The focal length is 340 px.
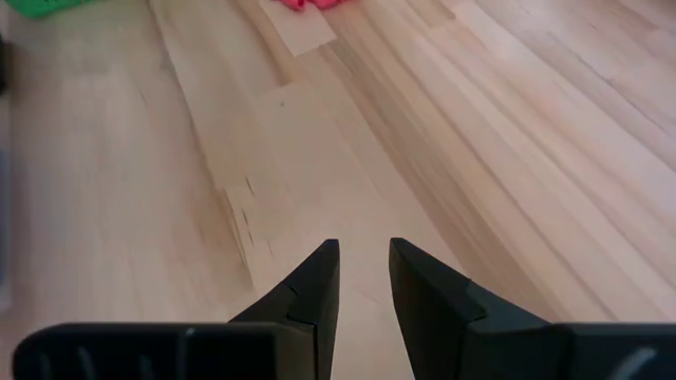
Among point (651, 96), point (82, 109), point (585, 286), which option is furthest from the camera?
point (82, 109)

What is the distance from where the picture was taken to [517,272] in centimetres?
18.7

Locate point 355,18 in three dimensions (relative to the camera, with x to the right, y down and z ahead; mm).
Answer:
(16, -151, 296)

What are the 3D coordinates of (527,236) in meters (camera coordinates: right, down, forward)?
(0.110, 0.026, 0.196)

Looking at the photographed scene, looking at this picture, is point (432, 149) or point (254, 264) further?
point (432, 149)

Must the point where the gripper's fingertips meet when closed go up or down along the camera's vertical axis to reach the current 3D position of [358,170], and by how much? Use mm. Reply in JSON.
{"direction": "up", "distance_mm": 33}

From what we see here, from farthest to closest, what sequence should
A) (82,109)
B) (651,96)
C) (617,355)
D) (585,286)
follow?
(82,109), (651,96), (585,286), (617,355)

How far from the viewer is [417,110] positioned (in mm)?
245

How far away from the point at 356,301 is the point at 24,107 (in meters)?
0.317

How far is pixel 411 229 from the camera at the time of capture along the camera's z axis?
20.4 cm

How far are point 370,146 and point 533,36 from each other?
16.5 centimetres

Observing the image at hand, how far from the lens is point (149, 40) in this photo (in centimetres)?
30.9

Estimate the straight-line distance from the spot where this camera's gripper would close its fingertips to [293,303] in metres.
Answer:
0.049

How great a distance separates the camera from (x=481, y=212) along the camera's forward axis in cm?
20.5

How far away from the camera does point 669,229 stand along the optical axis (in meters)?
0.190

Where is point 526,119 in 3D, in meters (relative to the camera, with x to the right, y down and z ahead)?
(0.130, -0.049, 0.232)

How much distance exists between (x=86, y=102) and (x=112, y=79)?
0.095ft

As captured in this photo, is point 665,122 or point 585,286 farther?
point 665,122

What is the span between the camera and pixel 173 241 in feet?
0.705

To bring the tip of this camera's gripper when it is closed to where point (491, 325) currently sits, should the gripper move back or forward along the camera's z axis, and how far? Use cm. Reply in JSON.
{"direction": "back", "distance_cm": 5.3}

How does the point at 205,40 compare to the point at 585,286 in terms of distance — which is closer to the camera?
the point at 585,286

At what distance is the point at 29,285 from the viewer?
210 mm

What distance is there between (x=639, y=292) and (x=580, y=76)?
15.3cm

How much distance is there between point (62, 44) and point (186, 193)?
0.745ft

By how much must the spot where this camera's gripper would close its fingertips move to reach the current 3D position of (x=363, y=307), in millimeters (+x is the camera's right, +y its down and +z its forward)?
(4, 44, 77)

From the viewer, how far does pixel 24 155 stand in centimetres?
25.9

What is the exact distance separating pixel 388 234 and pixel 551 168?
0.370ft
